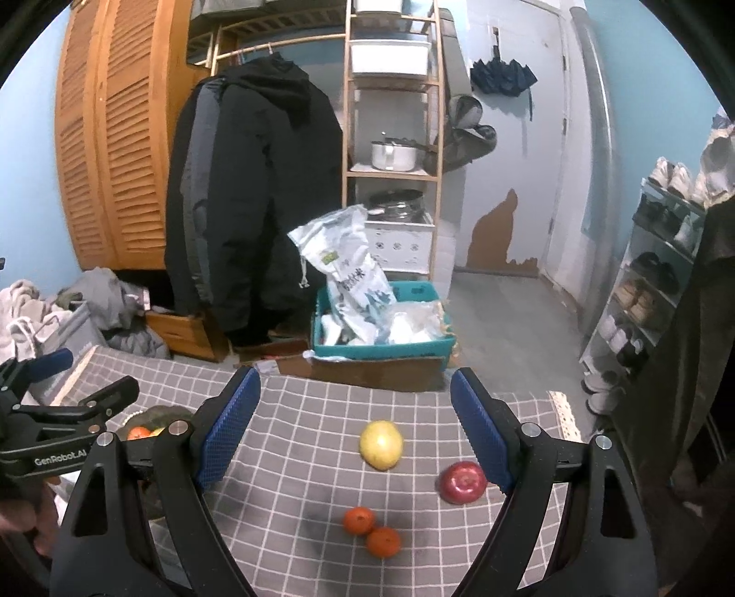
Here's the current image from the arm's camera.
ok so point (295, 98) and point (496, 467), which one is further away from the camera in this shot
point (295, 98)
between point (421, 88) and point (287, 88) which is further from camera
point (421, 88)
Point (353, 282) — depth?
~0.724 m
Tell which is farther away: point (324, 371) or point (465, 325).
point (465, 325)
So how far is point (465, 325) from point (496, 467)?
~1.329 m
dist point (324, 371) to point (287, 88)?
~0.783 m
